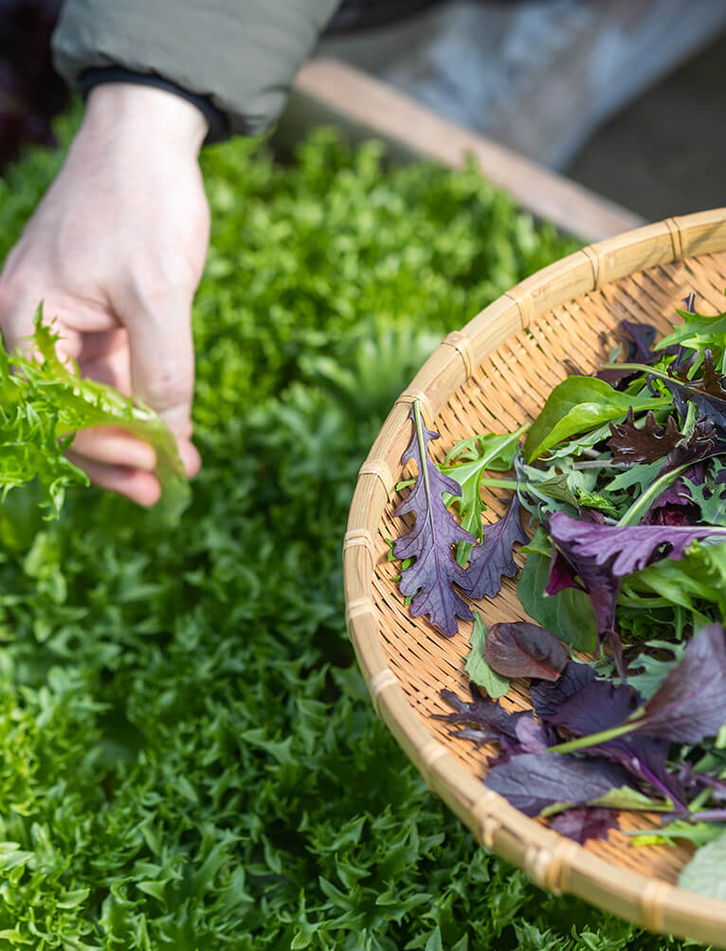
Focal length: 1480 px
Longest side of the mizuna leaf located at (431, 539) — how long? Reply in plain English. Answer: 10.3 cm or so.
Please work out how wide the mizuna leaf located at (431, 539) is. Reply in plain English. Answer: 3.4 cm wide.
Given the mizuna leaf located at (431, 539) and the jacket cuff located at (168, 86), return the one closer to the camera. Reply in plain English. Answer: The mizuna leaf is closer to the camera.
